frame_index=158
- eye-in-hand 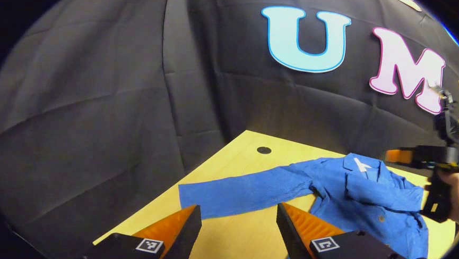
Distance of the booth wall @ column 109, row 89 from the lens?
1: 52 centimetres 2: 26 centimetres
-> 1
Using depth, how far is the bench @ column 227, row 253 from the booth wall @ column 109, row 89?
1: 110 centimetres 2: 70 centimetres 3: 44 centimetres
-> 2
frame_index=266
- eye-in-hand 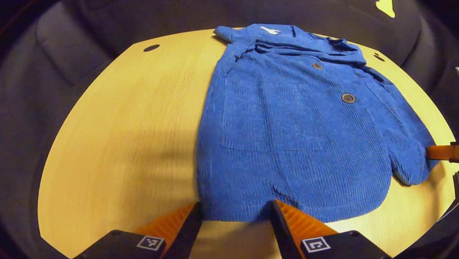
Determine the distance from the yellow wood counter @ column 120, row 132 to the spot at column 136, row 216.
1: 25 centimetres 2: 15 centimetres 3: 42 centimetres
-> 2
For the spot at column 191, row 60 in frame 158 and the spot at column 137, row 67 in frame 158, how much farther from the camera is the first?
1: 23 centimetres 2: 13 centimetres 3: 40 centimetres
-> 2
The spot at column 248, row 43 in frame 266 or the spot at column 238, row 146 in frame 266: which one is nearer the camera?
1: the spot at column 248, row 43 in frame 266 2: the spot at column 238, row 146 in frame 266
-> 2
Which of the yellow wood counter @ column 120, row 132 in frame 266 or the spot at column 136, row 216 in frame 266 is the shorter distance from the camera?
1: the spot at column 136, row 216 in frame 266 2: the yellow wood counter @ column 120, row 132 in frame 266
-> 1
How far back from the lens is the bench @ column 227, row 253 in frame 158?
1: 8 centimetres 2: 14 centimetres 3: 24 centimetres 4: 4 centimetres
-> 3
